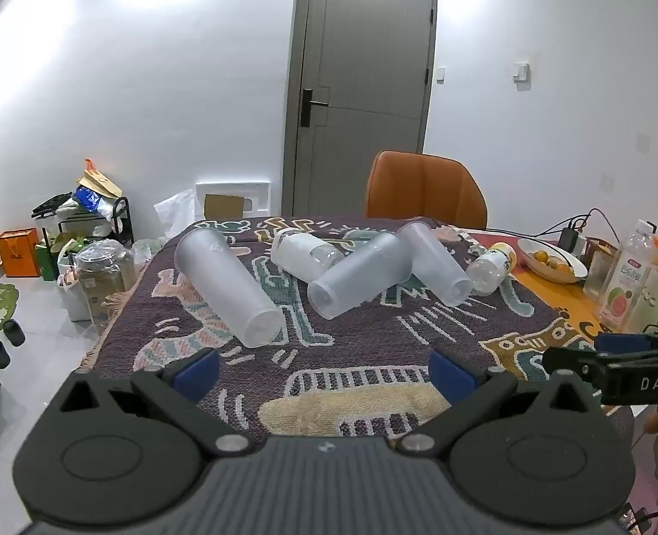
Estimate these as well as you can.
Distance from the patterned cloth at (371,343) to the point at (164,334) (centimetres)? 25.3 centimetres.
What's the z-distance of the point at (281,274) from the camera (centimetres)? 48.8 centimetres.
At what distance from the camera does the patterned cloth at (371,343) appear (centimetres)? 37.1 centimetres.
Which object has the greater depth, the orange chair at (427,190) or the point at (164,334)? The orange chair at (427,190).
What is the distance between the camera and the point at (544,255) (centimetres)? 62.8 centimetres.
